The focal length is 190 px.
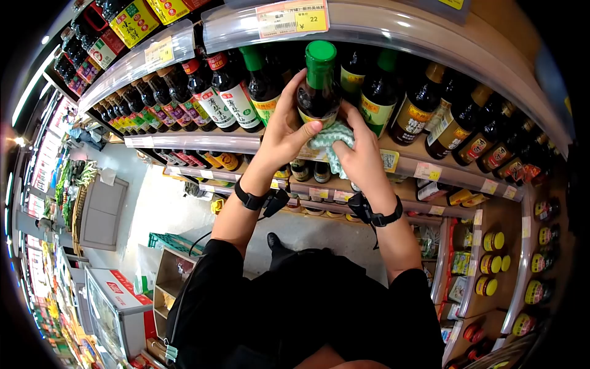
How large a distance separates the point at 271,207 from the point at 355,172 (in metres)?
0.185

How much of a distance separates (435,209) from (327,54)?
2.483 ft

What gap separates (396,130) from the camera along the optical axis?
34.8 centimetres

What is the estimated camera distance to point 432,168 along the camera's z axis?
1.159 feet

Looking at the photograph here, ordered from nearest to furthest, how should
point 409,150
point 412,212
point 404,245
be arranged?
point 404,245 → point 409,150 → point 412,212

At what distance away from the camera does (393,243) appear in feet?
1.114

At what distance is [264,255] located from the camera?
1554mm

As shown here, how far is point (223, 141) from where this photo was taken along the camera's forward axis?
48.8cm

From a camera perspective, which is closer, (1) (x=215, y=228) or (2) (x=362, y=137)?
(2) (x=362, y=137)

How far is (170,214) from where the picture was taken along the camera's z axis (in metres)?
1.791

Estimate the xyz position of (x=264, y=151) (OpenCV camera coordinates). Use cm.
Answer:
(-4.7, -5.9, 30.1)

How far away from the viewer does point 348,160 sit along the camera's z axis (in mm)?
280

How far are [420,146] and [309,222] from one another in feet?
4.373

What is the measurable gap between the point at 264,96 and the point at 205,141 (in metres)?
0.293

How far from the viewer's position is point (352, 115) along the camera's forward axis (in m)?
0.273

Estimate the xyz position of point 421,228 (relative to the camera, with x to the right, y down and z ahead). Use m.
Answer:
(1.025, 0.327, 1.239)

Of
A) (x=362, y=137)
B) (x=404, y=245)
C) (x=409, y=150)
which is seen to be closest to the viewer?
(x=362, y=137)

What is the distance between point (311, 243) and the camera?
1607mm

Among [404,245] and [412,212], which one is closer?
[404,245]

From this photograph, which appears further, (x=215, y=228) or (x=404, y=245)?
(x=215, y=228)

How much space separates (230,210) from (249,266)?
135.3 cm

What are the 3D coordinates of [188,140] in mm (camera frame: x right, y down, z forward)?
(-326, -145, 510)

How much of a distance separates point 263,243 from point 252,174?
1.383 m
